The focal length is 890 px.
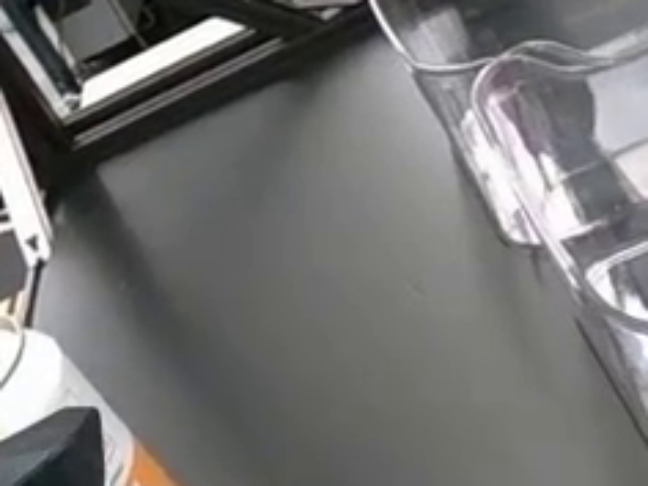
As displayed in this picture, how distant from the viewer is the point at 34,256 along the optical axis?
630 mm

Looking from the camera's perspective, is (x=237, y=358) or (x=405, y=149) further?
(x=405, y=149)

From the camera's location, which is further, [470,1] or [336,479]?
[470,1]

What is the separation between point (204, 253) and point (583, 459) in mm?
293

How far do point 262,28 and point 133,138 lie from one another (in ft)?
0.46

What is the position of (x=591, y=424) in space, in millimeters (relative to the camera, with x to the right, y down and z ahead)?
(101, 69, 336)

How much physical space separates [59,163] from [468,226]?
1.253 feet

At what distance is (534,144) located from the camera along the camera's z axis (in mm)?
355

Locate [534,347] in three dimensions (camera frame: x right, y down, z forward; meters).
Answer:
(0.089, 0.044, 0.378)

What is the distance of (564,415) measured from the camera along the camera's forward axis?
34.5cm

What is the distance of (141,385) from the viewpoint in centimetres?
47.3

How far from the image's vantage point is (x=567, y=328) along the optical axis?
0.38 metres

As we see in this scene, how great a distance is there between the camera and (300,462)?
38.3 cm

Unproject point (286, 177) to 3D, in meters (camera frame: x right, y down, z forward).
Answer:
(-0.025, -0.042, 0.582)

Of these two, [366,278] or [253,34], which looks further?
[253,34]

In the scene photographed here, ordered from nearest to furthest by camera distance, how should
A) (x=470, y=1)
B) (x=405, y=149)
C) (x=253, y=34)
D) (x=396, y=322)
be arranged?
(x=396, y=322), (x=405, y=149), (x=470, y=1), (x=253, y=34)

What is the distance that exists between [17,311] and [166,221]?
0.387 ft

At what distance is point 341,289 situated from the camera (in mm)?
465

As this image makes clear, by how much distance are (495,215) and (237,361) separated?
15.1 cm

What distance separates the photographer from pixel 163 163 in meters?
0.68

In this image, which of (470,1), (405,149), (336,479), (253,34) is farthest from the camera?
(253,34)

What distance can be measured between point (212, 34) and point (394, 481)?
1.732 ft

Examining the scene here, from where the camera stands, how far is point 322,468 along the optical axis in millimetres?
375
